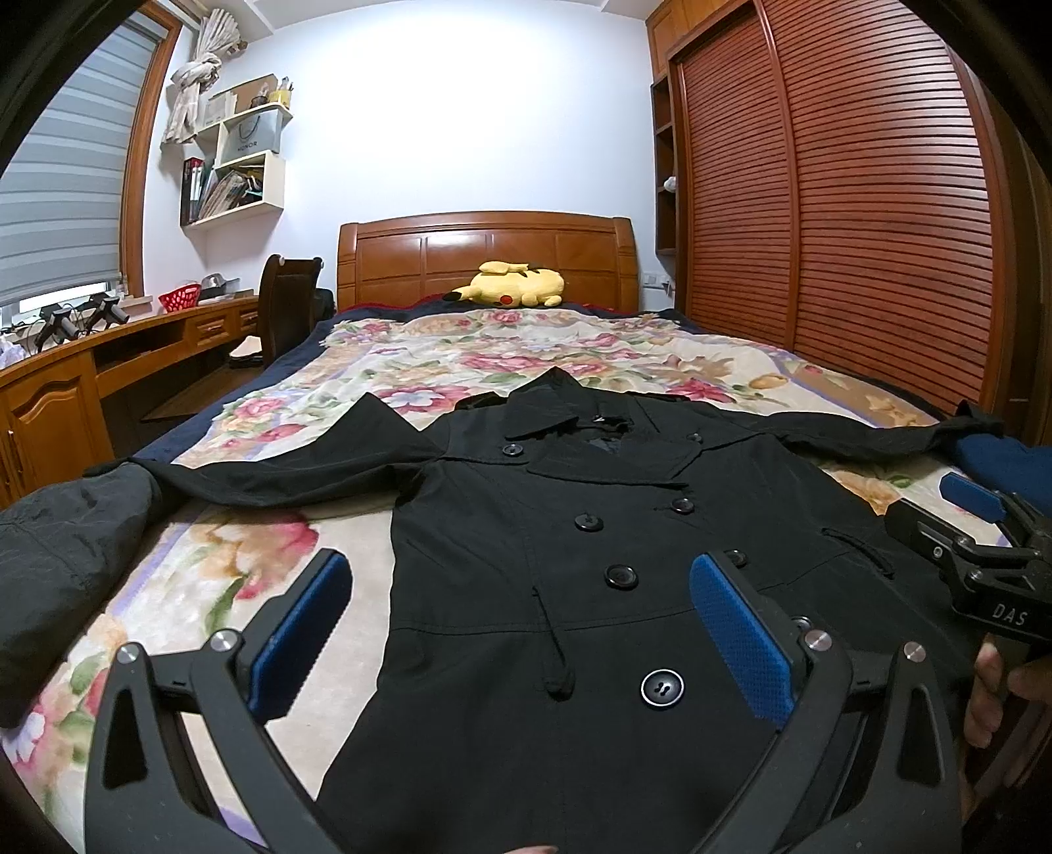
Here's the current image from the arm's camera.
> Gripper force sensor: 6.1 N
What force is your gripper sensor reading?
My gripper force sensor reads 6.1 N.
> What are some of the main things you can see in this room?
Bed, coat, plush toy, desk, chair, wardrobe, wall shelves
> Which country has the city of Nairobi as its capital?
Kenya
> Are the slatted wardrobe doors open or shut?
The slatted wardrobe doors are shut.
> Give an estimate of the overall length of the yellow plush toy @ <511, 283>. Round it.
0.4 meters
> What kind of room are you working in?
I'm in a bedroom.
